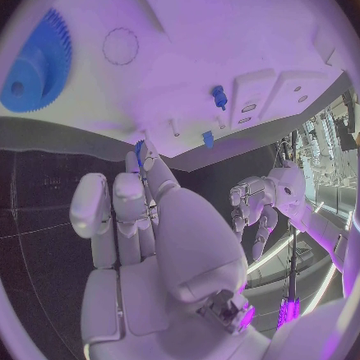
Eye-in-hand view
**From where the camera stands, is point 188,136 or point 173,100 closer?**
point 173,100

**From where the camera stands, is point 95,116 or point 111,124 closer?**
point 95,116

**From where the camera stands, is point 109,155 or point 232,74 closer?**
point 232,74

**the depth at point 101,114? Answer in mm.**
89 mm

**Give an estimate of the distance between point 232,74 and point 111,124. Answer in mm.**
140 mm

